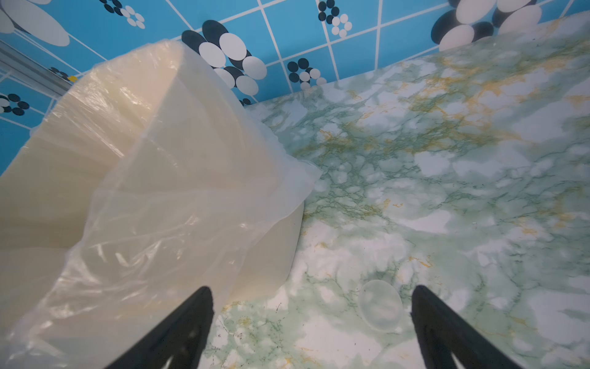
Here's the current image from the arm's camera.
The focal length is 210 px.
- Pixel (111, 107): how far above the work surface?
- 23.0 cm
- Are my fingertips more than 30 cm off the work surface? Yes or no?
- no
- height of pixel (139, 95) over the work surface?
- 22.6 cm
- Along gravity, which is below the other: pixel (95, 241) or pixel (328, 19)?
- pixel (328, 19)
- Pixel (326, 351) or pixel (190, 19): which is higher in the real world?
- pixel (190, 19)
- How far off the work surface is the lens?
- 32.2 cm
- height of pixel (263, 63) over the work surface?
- 6.6 cm
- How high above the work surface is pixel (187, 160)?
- 23.8 cm
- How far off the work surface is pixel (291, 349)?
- 0.0 cm
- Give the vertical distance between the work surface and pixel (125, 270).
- 24.4 cm
